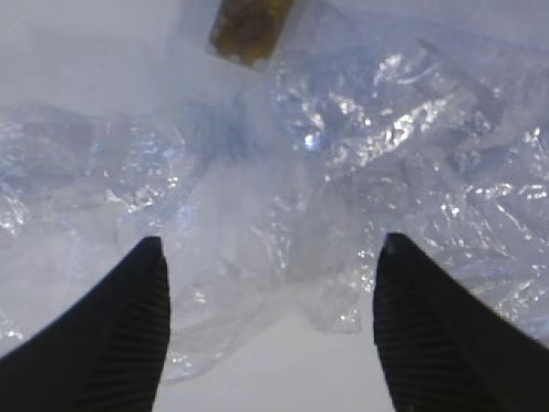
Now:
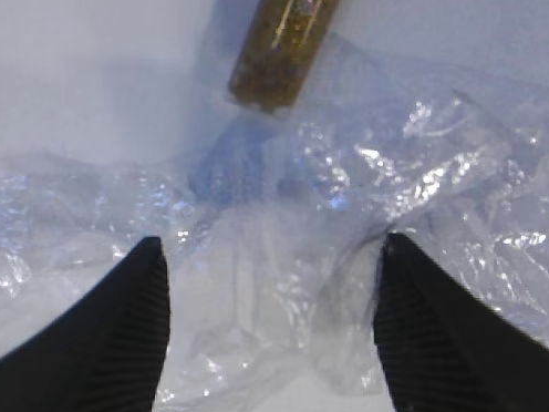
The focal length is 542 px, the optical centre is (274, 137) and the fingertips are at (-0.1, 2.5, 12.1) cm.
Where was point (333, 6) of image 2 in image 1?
out of view
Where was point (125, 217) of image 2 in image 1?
[118, 164]
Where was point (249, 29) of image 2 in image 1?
out of view
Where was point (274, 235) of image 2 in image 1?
[255, 175]
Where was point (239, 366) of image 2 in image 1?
[225, 296]
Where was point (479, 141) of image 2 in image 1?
[446, 90]
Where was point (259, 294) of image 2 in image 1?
[241, 228]
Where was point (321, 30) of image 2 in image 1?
out of view
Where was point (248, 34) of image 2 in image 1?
out of view
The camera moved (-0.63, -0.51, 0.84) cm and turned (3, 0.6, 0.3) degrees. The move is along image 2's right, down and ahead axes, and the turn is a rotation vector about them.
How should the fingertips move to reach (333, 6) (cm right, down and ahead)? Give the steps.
Match in image 1: out of view, so can't triangulate
Depth ≈ 10.3 cm
Right of the camera = (x - centre x) · depth / focal length = (333 - 274) · 10.3 / 542 = 1.1 cm
Down from the camera = (y - centre y) · depth / focal length = (6 - 137) · 10.3 / 542 = -2.5 cm
From the fingertips = (right, down, depth) - fingertips = (1.1, -2.5, 10.3) - (-0.1, 2.5, 12.1) = (1.2, -5.0, -1.8) cm
Between the fingers? no
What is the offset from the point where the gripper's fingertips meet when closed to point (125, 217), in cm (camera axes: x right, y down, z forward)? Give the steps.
Match in image 1: (118, 164)
Lens distortion: small
With the camera's turn undone = (118, 164) rotated by (-3, -0.6, -0.3) degrees = (111, 194)
Disparity in y = 194 - 217 = -23 px
Pixels from centre = 194 - 137 = 57 px
Depth = (focal length · move down - pixels from centre · move ahead) / disparity = (542 · (-0.51) - 57 · 0.84) / (-23) = (-276.42 - 47.88) / (-23) = -324.3 / (-23) = 14.1 cm
Right of the camera = (x - centre x) · depth / focal length = (125 - 274) · 14.1 / 542 = -3.9 cm
Down from the camera = (y - centre y) · depth / focal length = (217 - 137) · 14.1 / 542 = 2.1 cm
From the fingertips = (right, down, depth) - fingertips = (-3.9, 2.1, 14.1) - (-0.1, 2.5, 12.1) = (-3.8, -0.4, 2.0) cm
Between the fingers? no
